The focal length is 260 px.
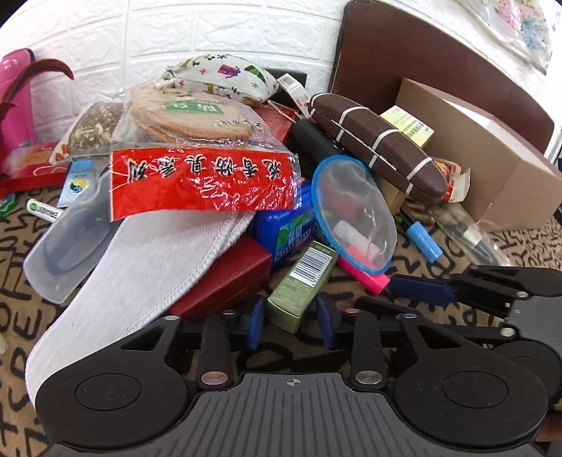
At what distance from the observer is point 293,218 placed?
16.9cm

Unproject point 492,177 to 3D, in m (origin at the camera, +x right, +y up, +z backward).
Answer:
(0.242, 0.074, -0.241)

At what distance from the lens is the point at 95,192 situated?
141 millimetres

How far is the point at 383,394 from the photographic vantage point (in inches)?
2.11

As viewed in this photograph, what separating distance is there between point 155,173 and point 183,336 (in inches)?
3.00

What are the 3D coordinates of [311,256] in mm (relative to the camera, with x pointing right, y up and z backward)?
(13, -12, -174)

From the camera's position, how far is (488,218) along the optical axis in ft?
0.876

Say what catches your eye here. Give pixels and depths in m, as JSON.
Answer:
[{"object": "dark red case", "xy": [225, 281], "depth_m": 0.143}, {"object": "blue pack", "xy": [281, 225], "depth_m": 0.163}, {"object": "brown cardboard box", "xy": [492, 158], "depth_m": 0.237}, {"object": "red biscuit bag", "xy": [200, 183], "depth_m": 0.123}, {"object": "brown striped case", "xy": [376, 141], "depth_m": 0.205}, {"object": "small green box", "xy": [302, 281], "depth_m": 0.158}]

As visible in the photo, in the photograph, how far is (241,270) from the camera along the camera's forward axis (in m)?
0.151

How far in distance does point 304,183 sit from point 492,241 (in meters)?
0.246

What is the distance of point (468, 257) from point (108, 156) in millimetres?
391

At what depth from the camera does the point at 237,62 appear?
0.246m

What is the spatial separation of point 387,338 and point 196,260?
0.101 metres

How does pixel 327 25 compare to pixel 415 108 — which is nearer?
pixel 327 25

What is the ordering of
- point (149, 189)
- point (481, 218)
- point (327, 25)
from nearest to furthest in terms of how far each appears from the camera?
point (149, 189)
point (481, 218)
point (327, 25)

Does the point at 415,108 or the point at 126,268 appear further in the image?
the point at 415,108

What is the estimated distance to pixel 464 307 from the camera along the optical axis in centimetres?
20.0

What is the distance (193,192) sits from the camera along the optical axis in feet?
0.390
